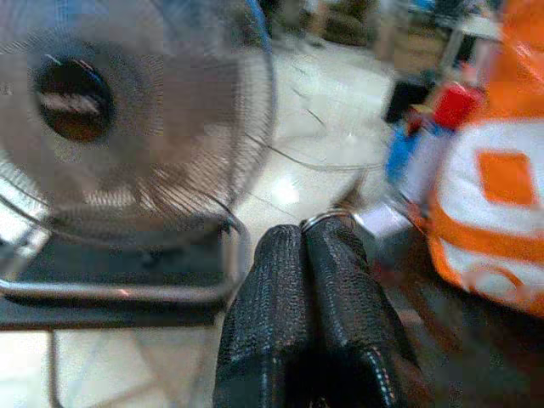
The surface at (113, 353) and the surface at (235, 204): which of them is farther from the lens? Answer in a sentence. The surface at (113, 353) sits farther back.
The surface at (61, 390) vs the surface at (484, 324), which is nearer the lens? Tell me briefly. the surface at (484, 324)
From this vantage point, how far off is the surface at (530, 297)? Answer in a sentence. The depth is 35.1 centimeters.
Depth of the surface at (524, 71) from the viewer? Answer in a sentence. Its depth is about 33.3 centimeters.
Compute the depth of the surface at (262, 102) in camera coordinates. Tell me briefly. Somewhere near 39.2 centimeters.
Give an estimate of the distance between the surface at (235, 204) and the surface at (61, 390). Tell me briefly. ~63.1 centimeters
From the surface at (524, 71), how far is the surface at (484, 324)? Tell me briefly. 27.6 centimeters or so.
